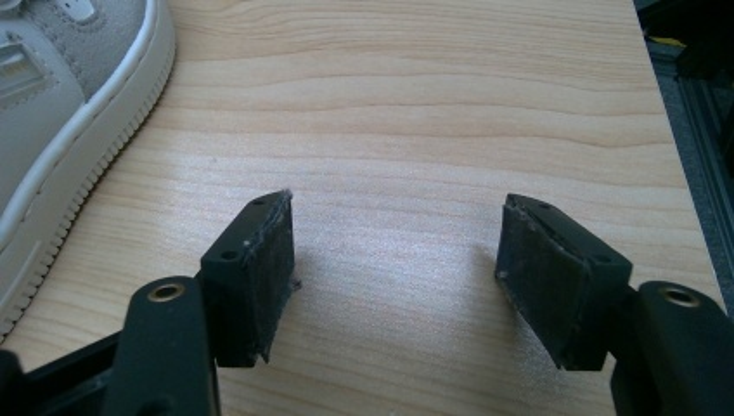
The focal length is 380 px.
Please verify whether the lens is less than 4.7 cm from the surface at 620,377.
nope
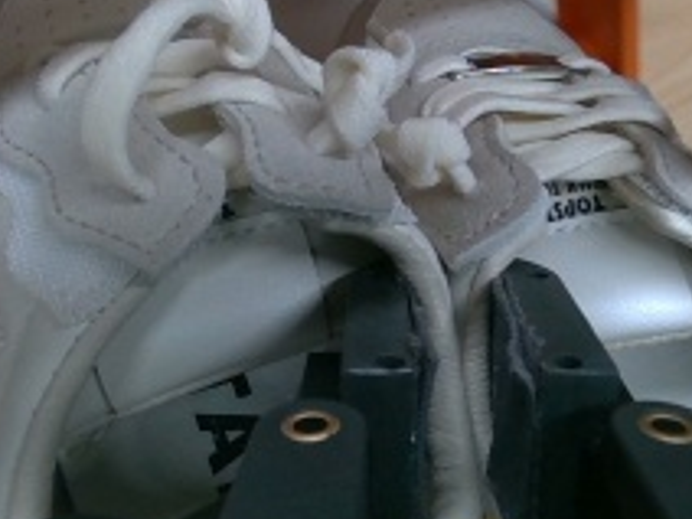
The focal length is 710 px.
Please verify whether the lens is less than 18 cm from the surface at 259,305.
yep
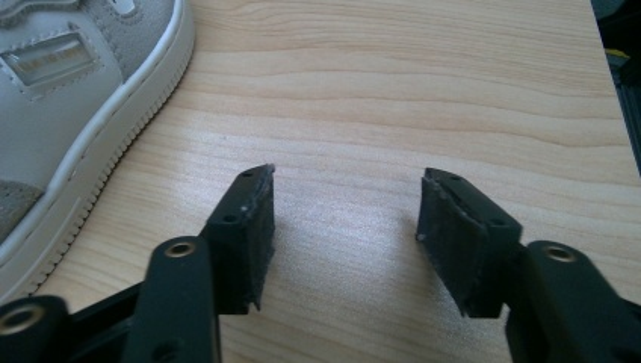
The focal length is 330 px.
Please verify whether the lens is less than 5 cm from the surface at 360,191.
nope
